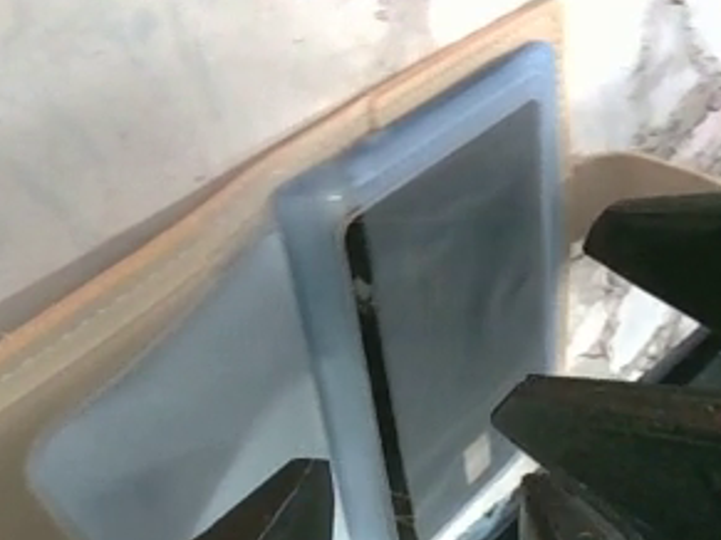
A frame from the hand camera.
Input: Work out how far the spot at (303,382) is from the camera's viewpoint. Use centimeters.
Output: 17.3 cm.
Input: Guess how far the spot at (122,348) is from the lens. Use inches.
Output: Roughly 5.8 in from the viewpoint.
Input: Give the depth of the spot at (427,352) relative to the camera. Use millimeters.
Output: Estimated at 185 mm.
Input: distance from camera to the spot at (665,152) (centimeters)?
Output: 26.6 cm, roughly.
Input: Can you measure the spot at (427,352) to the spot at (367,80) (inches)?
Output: Roughly 2.0 in.
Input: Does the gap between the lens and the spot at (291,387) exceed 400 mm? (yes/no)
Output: No
